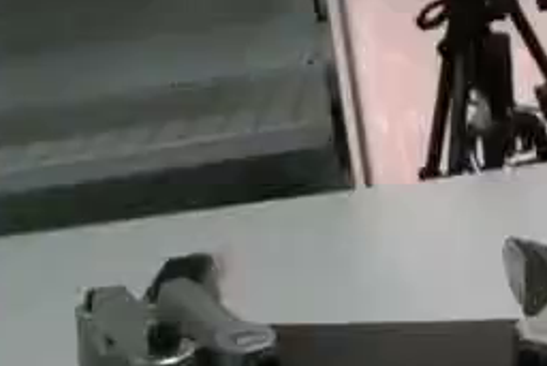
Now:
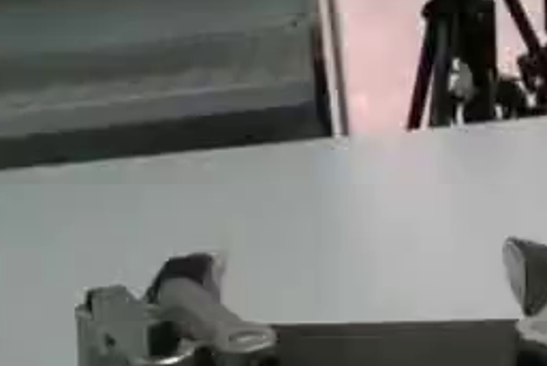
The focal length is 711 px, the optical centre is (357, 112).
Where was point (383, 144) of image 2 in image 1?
[407, 194]
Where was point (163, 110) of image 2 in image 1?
[185, 156]
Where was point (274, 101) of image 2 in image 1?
[292, 144]
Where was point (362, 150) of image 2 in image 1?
[386, 201]
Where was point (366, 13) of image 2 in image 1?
[382, 49]
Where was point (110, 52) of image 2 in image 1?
[131, 98]
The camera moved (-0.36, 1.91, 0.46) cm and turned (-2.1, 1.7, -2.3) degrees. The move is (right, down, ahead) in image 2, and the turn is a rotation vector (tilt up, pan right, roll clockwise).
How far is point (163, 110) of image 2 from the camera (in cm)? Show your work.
Match in image 1: (185, 156)
Lens distortion: small
Corrected for the turn = (185, 156) rotated by (2.1, -1.7, 2.3) degrees = (162, 123)
Disparity in y = 123 - 110 = 13 px
Pixels from centre = 123 - 112 = 11 px
Depth = (focal length · move down - pixels from centre · move ahead) / disparity = (711 · 1.91 - 11 · 0.46) / 13 = (1358.01 - 5.06) / 13 = 1352.95 / 13 = 104.1 cm
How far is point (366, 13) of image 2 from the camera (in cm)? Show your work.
Match in image 1: (382, 49)
Lens distortion: small
Corrected for the turn = (382, 49) rotated by (2.1, -1.7, 2.3) degrees = (364, 23)
Disparity in y = 23 - 13 = 10 px
Pixels from centre = 23 - 112 = -89 px
Depth = (focal length · move down - pixels from centre · move ahead) / disparity = (711 · 1.91 - (-89) · 0.46) / 10 = (1358.01 - (-40.94)) / 10 = 1398.95 / 10 = 139.9 cm
